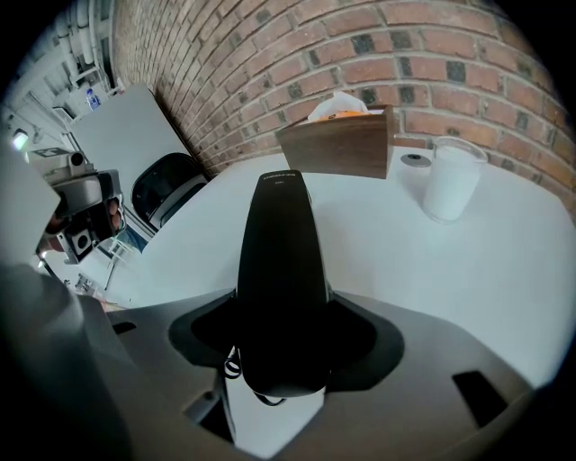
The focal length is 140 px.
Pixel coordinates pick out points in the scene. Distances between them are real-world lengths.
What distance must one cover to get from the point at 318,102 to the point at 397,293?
1.367 ft

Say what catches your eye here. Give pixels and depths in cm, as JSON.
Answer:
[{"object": "telephone", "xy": [281, 262], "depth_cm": 9.5}]

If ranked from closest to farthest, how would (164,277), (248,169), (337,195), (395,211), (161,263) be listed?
(395,211), (337,195), (164,277), (161,263), (248,169)

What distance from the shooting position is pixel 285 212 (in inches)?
4.31

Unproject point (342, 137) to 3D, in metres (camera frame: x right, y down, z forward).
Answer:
(0.087, -0.134, 0.176)

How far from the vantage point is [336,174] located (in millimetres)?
237

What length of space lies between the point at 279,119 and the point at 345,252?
1.433ft

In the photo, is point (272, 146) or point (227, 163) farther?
point (227, 163)

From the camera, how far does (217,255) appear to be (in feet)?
0.716

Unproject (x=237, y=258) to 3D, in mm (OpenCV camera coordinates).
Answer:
(-73, 51, 195)

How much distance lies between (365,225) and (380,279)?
0.066 metres

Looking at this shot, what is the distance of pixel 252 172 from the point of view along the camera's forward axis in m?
0.426

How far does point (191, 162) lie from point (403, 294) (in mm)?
988

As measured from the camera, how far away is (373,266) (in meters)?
0.116

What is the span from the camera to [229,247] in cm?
22.0

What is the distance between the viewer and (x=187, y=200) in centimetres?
70.5

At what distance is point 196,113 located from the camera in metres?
0.495

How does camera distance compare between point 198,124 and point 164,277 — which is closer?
point 164,277
